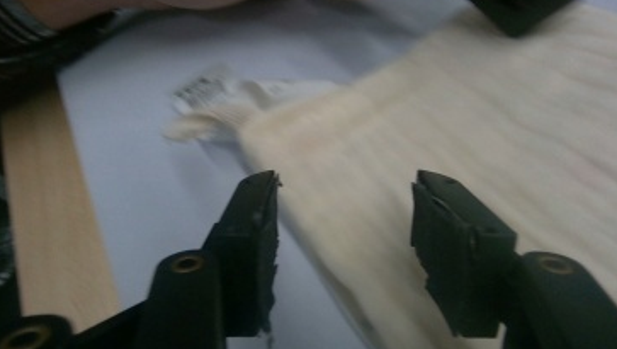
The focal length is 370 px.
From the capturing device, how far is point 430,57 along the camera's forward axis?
0.542 ft

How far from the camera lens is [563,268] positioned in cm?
6.5

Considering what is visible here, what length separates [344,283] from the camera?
0.125 metres

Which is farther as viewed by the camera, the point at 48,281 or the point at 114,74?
the point at 114,74

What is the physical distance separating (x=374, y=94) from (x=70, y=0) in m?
0.160

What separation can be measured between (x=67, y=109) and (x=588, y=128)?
0.780ft

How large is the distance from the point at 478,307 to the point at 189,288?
5.5cm

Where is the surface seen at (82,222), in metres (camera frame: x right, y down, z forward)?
(-0.101, 0.021, 0.166)

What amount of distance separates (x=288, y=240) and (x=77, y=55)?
17.2 centimetres

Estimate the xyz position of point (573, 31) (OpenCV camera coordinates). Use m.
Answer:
(0.111, -0.060, 0.153)

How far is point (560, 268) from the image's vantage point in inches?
2.59

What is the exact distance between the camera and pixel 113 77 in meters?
0.197

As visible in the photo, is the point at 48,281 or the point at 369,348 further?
the point at 48,281

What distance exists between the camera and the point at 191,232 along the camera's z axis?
144 mm

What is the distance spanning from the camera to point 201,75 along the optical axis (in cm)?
18.6

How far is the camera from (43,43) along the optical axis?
204 millimetres

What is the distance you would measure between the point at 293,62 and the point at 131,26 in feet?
0.348

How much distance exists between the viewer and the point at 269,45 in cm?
18.8

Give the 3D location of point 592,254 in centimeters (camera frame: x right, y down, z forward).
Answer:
(8.9, 2.5, 11.3)

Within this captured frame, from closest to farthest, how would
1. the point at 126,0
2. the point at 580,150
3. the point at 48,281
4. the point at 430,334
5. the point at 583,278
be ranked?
the point at 583,278
the point at 430,334
the point at 580,150
the point at 48,281
the point at 126,0

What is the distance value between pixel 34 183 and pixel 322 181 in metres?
0.146

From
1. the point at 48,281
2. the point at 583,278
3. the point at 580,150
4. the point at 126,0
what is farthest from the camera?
the point at 126,0

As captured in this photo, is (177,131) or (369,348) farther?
(177,131)
